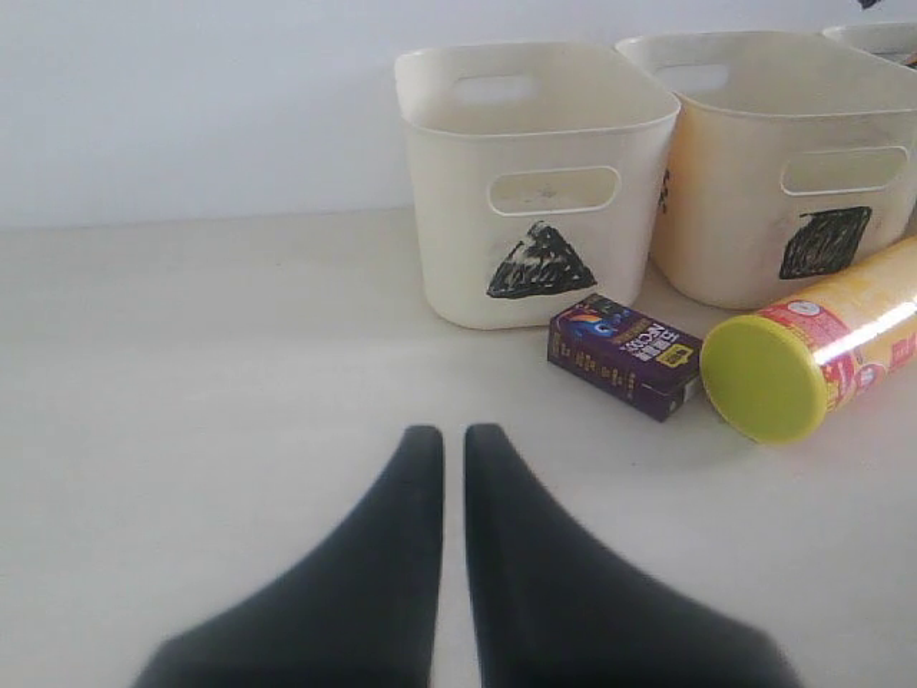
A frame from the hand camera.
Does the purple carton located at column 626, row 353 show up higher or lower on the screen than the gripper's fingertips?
higher
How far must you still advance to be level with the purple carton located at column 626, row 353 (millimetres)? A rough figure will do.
around 267 mm
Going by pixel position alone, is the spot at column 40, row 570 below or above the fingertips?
below
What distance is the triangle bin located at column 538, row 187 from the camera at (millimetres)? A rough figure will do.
around 468 mm
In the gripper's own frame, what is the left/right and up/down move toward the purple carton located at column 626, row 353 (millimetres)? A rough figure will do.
right 96 mm and down 91 mm
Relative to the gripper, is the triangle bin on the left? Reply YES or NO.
NO
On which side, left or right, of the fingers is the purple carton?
right
